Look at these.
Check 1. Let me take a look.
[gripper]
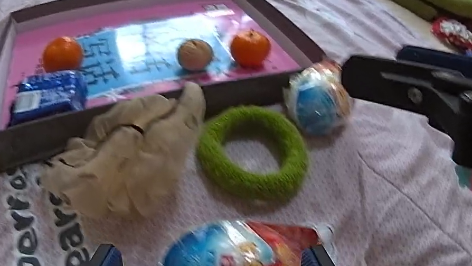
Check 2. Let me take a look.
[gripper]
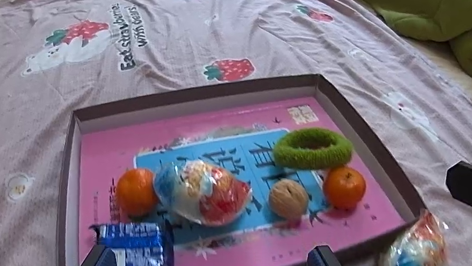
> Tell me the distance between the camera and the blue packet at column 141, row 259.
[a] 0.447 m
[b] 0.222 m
b
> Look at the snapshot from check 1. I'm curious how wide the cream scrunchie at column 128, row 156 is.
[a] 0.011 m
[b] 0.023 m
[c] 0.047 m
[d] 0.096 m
d
